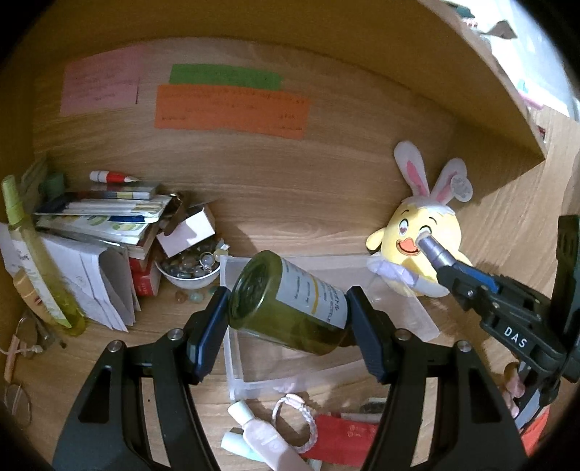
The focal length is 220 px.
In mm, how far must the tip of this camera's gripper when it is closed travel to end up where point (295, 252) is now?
286

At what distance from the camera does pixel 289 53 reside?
21.9 centimetres

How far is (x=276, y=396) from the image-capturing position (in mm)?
203

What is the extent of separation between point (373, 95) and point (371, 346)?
34.1 centimetres

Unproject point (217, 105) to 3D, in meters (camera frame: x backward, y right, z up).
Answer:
(-0.242, -0.094, 0.167)

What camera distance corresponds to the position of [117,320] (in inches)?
7.62

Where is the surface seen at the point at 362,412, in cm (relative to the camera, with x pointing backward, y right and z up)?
(-18.9, 8.4, -20.6)

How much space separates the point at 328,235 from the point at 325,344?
327mm

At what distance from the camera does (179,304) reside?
0.276m

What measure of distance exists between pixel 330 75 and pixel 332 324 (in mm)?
306

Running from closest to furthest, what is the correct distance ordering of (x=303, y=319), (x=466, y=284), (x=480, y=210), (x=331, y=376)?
(x=303, y=319), (x=466, y=284), (x=331, y=376), (x=480, y=210)

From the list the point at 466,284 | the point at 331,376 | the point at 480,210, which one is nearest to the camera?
the point at 466,284

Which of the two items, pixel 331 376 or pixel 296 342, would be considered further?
pixel 331 376

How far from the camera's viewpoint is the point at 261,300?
8.4cm

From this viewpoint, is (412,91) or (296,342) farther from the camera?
(412,91)

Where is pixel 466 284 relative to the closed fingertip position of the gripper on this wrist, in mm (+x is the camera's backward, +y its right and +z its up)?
(-8, 145, -5)

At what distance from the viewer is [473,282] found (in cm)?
13.4

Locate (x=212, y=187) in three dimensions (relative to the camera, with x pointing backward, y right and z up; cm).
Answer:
(-30.5, -11.3, 7.0)

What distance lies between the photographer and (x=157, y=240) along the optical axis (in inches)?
10.36

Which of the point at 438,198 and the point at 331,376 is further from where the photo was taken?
the point at 438,198

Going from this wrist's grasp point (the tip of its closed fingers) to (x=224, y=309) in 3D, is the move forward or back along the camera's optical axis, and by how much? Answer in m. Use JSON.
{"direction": "back", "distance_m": 0.034}

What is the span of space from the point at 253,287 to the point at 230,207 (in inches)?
10.14

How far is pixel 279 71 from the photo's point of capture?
0.766ft

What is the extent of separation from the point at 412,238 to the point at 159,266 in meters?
0.382

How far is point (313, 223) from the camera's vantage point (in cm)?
39.0

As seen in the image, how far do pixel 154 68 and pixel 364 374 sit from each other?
1.582 ft

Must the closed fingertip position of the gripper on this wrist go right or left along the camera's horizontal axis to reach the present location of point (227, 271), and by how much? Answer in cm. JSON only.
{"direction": "left", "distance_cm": 7.8}
